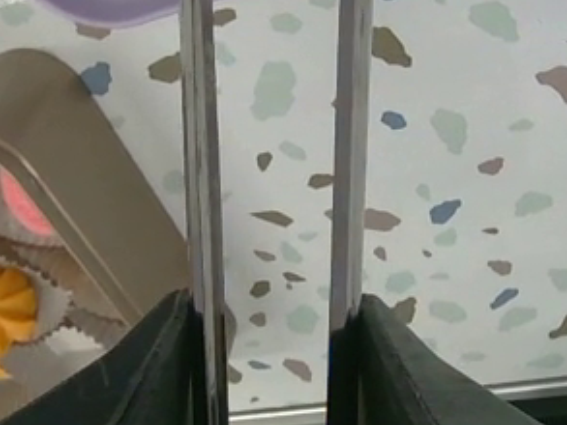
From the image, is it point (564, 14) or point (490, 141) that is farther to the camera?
point (490, 141)

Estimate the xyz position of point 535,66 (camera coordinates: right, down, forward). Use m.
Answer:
(0.087, -0.050, 0.263)

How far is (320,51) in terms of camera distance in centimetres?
27.3

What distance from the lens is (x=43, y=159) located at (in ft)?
0.876

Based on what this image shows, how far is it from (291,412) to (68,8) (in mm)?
258

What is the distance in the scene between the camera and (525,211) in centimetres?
30.6

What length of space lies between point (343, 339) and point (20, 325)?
27.8cm

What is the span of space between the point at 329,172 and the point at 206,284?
7.20 inches

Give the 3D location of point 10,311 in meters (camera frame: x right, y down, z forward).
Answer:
(-0.131, 0.048, 0.365)

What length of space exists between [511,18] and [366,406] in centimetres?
17.2

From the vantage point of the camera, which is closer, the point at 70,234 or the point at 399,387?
the point at 399,387

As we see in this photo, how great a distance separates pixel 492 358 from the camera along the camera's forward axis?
0.370 metres

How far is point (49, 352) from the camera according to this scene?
16.35 inches

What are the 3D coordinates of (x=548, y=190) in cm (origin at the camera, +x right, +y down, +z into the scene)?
(10.3, -0.9, 29.7)

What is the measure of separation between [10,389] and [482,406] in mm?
393

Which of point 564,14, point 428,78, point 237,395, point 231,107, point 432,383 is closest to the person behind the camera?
point 432,383

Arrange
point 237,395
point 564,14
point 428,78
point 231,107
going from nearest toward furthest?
point 564,14 < point 428,78 < point 231,107 < point 237,395

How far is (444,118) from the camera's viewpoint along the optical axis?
0.283 m

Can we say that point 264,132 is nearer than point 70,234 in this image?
No

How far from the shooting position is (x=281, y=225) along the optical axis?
333 millimetres

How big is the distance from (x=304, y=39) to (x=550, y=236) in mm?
131

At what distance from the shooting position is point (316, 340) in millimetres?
383

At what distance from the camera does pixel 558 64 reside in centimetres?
26.1
